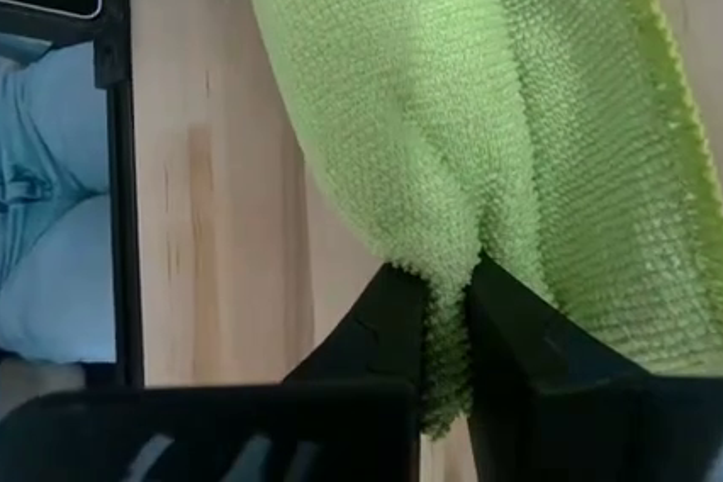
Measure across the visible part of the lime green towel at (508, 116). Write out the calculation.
True span ≈ 6.8 cm
Edge pixels: (321, 185), (676, 55)
Apparent span = √((676 - 321)² + (185 - 55)²) = 378 px
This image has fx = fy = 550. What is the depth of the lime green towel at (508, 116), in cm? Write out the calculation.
Distance = focal length × true span / apparent span = 550 × 6.8 / 378 = 9.9 cm
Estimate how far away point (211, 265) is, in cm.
17.9
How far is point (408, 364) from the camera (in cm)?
6.3
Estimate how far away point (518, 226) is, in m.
0.10
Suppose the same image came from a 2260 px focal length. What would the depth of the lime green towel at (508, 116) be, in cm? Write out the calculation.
Distance = focal length × true span / apparent span = 2260 × 6.8 / 378 = 40.7 cm
